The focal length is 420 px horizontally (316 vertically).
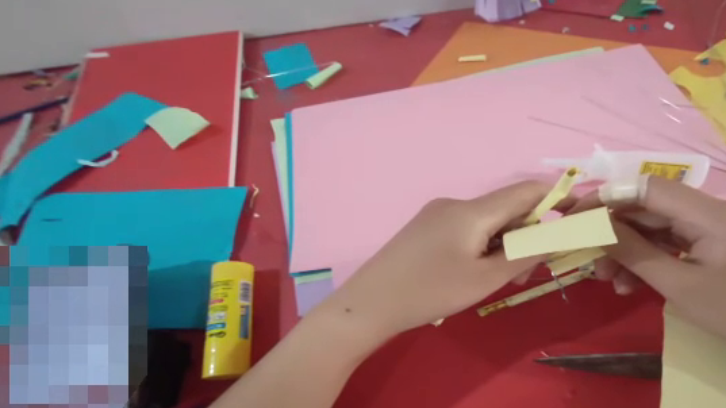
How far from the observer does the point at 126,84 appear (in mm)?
501

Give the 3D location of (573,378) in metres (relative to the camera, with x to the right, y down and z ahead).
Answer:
(0.112, 0.125, 0.193)

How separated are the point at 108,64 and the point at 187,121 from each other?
0.479ft

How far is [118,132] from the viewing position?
0.449 metres

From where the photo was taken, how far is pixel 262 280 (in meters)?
0.320

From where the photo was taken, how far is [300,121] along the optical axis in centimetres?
41.6

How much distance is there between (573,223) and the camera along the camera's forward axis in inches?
6.66

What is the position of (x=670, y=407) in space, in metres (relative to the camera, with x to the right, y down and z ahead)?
(0.137, 0.121, 0.146)

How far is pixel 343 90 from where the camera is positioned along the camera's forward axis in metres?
0.427

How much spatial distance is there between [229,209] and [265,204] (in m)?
0.026

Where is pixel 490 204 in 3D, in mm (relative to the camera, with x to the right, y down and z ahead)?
(58, 0, 190)

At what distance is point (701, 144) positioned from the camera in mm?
269

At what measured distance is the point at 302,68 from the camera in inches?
18.29

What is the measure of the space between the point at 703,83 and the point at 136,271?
438mm

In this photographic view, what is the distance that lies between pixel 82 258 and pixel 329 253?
0.149 m

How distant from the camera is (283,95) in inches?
17.69
